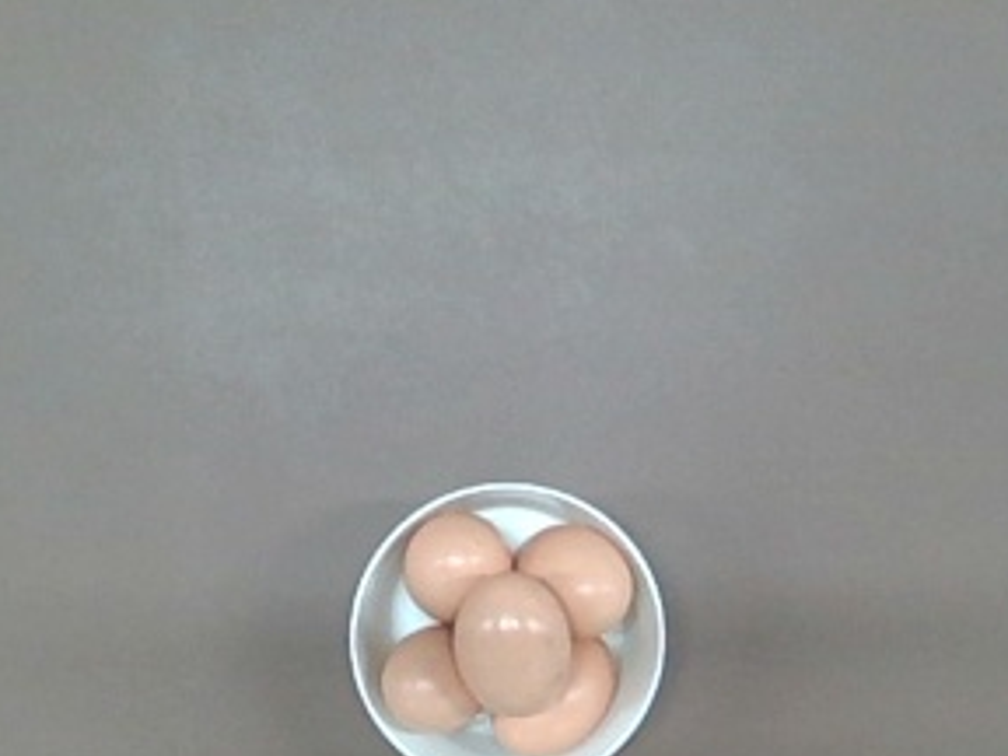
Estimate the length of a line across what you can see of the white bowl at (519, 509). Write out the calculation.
Physical size ≈ 11.9 cm
Edge pixels: (351, 638), (663, 638)
Size in pixels = 663 − 351 = 312 px
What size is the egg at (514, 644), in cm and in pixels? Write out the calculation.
Physical size ≈ 5.2 cm
Edge pixels: (514, 575), (514, 715)
Size in pixels = 715 − 575 = 140 px
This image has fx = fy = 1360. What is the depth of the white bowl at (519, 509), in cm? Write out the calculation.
Depth = focal length × physical size ÷ size in pixels = 1360 × 11.9 ÷ 312 = 51.9 cm
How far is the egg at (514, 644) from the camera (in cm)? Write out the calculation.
Depth = focal length × physical size ÷ size in pixels = 1360 × 5.2 ÷ 140 = 50.5 cm
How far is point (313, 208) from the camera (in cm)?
53.5
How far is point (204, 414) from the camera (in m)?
0.547
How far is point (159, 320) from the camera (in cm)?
54.1
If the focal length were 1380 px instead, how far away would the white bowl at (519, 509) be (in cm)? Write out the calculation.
Depth = focal length × physical size ÷ size in pixels = 1380 × 11.9 ÷ 312 = 52.6 cm
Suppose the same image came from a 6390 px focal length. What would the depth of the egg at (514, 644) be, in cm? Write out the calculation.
Depth = focal length × physical size ÷ size in pixels = 6390 × 5.2 ÷ 140 = 237.3 cm
